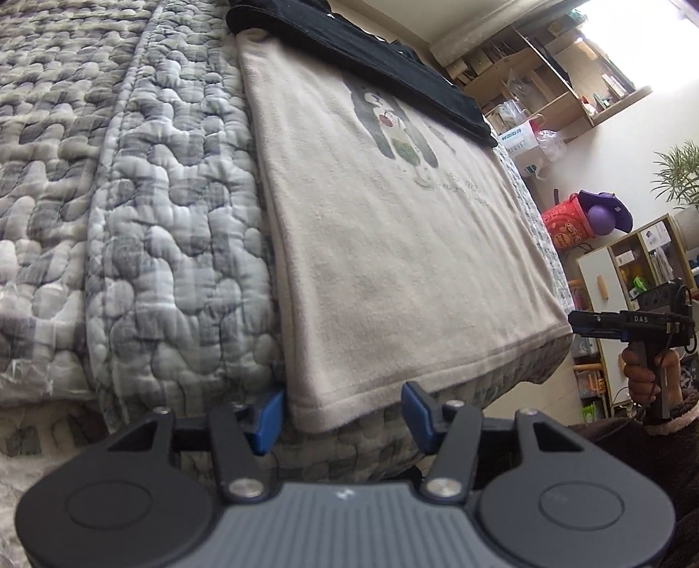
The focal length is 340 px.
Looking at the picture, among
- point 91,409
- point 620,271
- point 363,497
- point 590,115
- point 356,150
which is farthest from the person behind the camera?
point 590,115

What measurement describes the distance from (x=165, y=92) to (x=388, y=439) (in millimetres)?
252

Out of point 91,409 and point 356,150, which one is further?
point 356,150

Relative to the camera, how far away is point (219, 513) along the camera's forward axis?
0.049m

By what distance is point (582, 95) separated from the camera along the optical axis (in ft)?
5.620

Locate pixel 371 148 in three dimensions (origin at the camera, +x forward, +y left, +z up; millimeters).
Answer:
(249, -17, 106)

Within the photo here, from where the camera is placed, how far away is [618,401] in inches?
49.74

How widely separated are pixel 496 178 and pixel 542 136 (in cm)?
173.8

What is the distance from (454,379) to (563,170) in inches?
87.82

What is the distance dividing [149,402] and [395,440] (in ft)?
0.479

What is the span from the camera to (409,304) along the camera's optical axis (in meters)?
0.207

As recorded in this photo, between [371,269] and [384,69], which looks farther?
[384,69]

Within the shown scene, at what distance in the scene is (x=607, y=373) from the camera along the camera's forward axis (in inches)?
52.78

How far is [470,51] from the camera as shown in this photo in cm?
203.5

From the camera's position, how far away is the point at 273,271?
160mm

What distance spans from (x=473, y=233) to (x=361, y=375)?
19.5cm

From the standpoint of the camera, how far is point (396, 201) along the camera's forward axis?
23.9 cm

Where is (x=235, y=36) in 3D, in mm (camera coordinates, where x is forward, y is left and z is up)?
(213, 92, 207)

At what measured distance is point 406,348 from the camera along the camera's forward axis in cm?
19.4

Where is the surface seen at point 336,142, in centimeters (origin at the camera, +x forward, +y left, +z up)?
(22.2, 0.9, 9.9)

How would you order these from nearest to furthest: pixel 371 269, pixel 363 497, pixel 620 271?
pixel 363 497 → pixel 371 269 → pixel 620 271

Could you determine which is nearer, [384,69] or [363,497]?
[363,497]
